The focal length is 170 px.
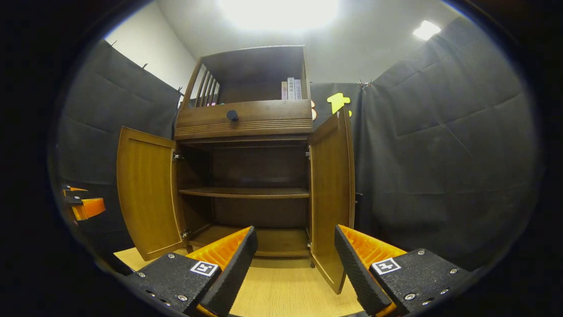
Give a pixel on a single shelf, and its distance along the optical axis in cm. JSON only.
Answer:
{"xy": [246, 192], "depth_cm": 44.8}

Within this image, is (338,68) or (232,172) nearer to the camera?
(232,172)

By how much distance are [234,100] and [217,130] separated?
0.376 metres

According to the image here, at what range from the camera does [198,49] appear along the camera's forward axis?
1217mm

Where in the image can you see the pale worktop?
[284, 288]

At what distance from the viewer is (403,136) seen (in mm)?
619

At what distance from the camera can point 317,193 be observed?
35.5 cm

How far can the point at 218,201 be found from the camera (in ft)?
2.138

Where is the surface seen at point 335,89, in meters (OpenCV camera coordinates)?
(0.377, -0.559, 0.998)

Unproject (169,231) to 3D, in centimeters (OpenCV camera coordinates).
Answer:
(-33.3, 23.9, 33.7)

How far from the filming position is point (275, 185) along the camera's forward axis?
2.030 ft

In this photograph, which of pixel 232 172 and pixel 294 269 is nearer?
pixel 294 269

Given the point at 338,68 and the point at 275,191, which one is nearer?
the point at 275,191

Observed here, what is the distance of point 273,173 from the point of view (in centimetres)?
62.6

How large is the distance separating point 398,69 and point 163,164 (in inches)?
46.92

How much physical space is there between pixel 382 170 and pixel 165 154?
3.148 ft

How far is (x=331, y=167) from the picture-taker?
26.9 cm

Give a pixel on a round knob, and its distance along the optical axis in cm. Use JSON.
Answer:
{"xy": [232, 115], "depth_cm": 40.2}

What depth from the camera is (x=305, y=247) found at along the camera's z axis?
43.0cm

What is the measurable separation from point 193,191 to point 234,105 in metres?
0.309
